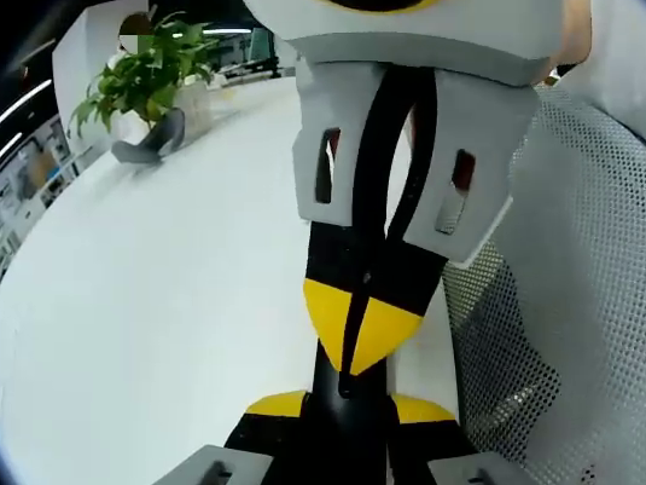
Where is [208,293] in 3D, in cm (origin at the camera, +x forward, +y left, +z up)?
(17.7, 8.8, -3.6)

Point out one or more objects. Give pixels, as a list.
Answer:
- white table (134, 317)
- potted plant (146, 76)

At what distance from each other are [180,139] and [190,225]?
0.32 metres

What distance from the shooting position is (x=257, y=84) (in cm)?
112.8

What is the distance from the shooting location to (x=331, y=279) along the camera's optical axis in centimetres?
8.9

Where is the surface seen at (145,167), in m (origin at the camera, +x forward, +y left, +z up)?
(0.418, 0.369, 0.161)

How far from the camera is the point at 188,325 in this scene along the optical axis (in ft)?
0.52

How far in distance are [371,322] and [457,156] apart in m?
0.06

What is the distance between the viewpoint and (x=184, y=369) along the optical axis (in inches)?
5.24

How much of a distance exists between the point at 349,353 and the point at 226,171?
304mm

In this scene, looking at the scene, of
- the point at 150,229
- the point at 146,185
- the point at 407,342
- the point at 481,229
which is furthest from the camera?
the point at 146,185

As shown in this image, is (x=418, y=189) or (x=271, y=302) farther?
(x=271, y=302)

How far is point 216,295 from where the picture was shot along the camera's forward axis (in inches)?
6.90

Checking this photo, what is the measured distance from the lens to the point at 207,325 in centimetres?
15.7

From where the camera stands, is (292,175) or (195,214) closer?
(195,214)

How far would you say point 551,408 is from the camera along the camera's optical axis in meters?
0.09

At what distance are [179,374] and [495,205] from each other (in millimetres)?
186

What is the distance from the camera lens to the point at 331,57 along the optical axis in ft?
0.22
